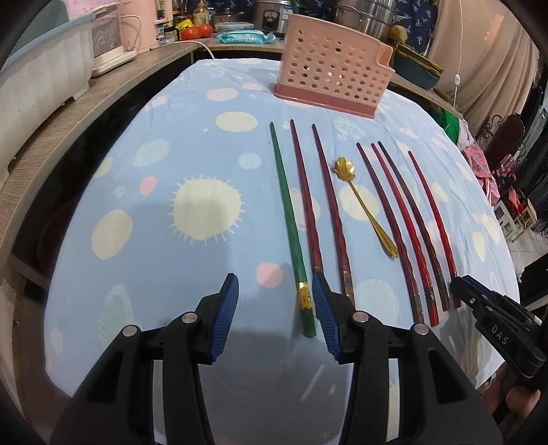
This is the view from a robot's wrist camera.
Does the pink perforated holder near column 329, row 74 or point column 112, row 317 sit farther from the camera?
pink perforated holder near column 329, row 74

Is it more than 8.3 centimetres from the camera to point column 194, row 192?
yes

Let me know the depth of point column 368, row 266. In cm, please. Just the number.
16.1

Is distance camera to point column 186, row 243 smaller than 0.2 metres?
yes

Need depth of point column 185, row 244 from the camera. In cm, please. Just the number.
15.1

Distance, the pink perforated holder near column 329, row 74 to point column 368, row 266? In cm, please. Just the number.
28.0

